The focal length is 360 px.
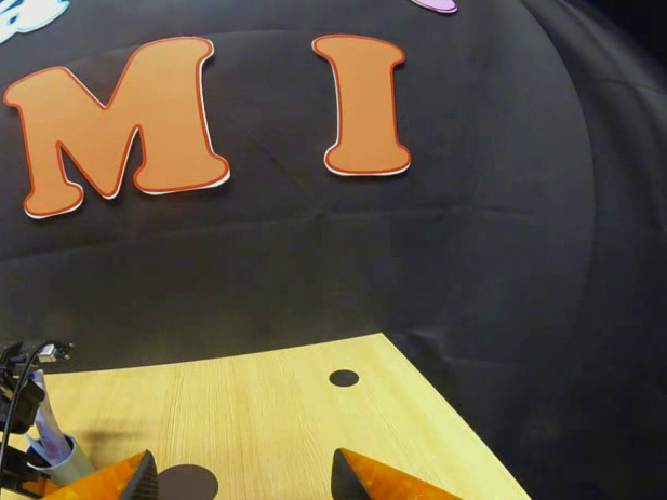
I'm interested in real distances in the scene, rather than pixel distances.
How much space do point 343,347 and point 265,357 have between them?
0.16 metres

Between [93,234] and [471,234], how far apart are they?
70.2cm

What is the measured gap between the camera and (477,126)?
0.62m

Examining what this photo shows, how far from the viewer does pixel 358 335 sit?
698 millimetres

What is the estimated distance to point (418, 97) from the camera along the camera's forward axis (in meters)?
0.57

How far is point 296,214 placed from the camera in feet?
1.89

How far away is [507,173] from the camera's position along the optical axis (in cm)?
65.8

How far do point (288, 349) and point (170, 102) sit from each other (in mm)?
554

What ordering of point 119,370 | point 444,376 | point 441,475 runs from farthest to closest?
point 444,376
point 119,370
point 441,475

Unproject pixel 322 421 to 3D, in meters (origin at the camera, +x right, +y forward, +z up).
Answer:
(-0.004, 0.449, -0.279)

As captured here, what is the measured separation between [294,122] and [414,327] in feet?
1.71

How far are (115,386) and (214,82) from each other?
626mm

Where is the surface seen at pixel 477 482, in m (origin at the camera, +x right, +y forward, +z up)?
(0.213, 0.322, -0.307)

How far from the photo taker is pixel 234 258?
0.57 m

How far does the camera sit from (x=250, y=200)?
1.791 ft

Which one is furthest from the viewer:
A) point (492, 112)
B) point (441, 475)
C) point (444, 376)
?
point (444, 376)

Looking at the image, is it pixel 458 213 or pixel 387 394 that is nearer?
pixel 387 394

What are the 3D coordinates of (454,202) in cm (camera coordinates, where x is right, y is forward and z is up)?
(24.2, 65.5, 11.2)

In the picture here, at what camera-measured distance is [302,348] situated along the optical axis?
2.174 ft

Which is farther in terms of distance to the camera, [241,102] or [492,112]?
[492,112]

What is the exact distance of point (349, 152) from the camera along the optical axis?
570mm

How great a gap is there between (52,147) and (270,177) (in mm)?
370

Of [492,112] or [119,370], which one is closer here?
[119,370]
